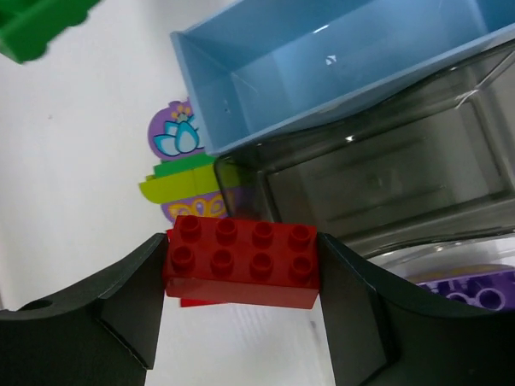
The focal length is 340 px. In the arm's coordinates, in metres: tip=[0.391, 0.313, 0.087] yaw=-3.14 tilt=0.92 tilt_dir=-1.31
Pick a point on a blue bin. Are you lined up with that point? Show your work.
Blue bin: at (295, 58)
Where the gripper would land, going straight down: (241, 244)
Error right in the picture ≈ 0.009 m
Error up in the picture ≈ 0.120 m
Picture right, in the arm's axes = (cos(yaw), sin(yaw)) = (cos(-3.14), sin(-3.14)) = (-1.000, -0.002)
Picture up, in the arm's axes = (-sin(yaw), cos(yaw)) = (0.002, -1.000)
Move = error right × picture right + error up × picture up = 0.009 × (-1.000, -0.002) + 0.120 × (0.002, -1.000) = (-0.009, -0.120) m
New position = tip + move = (0.391, 0.313) + (-0.009, -0.120) = (0.382, 0.193) m
Distance to move = √((-0.009)² + (-0.120)²) = 0.120 m
Lined up (within 0.02 m)? 0.120 ≥ 0.02, so no
